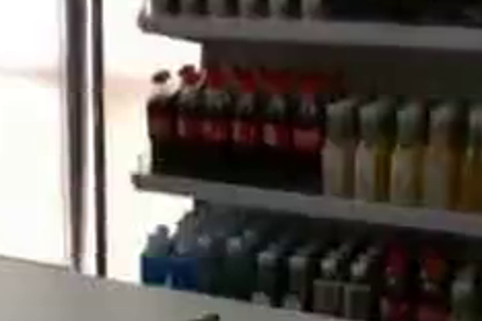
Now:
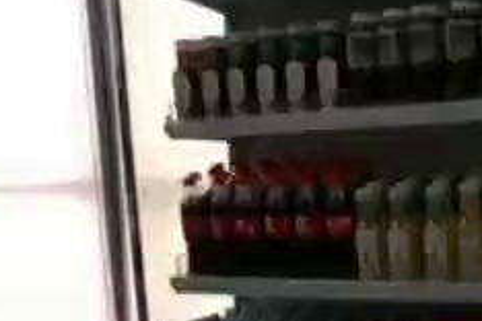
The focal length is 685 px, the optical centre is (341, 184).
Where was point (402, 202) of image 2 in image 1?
[373, 124]
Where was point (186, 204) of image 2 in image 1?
[153, 102]
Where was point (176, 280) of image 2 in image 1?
[137, 178]
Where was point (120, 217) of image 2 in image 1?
[83, 108]
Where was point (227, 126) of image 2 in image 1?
[203, 26]
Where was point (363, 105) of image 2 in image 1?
[345, 21]
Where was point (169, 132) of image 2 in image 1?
[142, 26]
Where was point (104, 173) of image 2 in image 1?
[69, 63]
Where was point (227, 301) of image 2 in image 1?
[186, 203]
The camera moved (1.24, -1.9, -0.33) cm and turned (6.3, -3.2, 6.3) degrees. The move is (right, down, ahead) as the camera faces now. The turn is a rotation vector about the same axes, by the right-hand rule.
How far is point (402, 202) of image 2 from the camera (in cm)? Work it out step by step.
Match in image 1: (373, 124)
Lens distortion: small
Corrected for the turn = (373, 124) rotated by (-6.3, 3.2, -6.3) degrees = (409, 194)
Disparity in y = 194 - 202 = -8 px, too small to triangulate
Depth by eye ~ 141.2 cm
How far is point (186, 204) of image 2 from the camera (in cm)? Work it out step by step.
Match in image 1: (153, 102)
Lens distortion: small
Corrected for the turn = (153, 102) rotated by (-6.3, 3.2, -6.3) degrees = (191, 197)
Disparity in y = 197 - 204 = -7 px, too small to triangulate
Depth by eye ~ 158.5 cm
